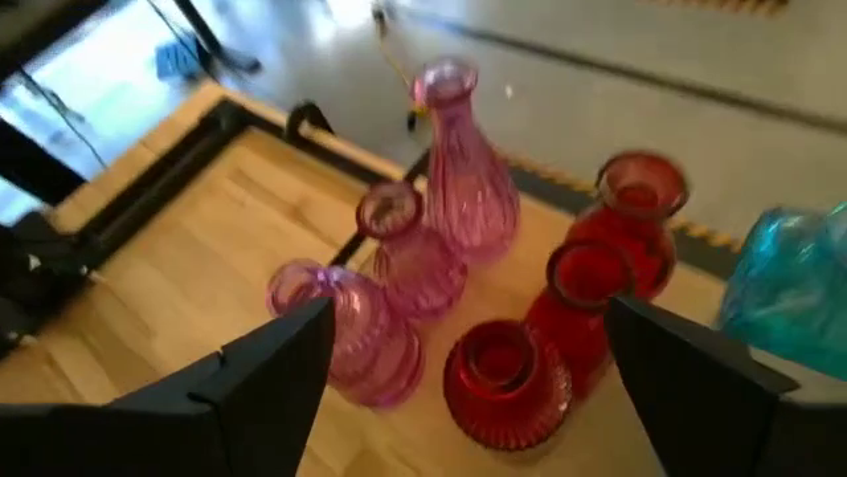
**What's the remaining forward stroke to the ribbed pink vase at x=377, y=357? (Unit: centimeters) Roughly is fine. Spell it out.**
ten centimetres

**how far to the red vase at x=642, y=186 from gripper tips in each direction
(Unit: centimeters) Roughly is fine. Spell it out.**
right: ten centimetres; up: zero centimetres; forward: twelve centimetres

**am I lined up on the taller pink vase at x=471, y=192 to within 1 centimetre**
no

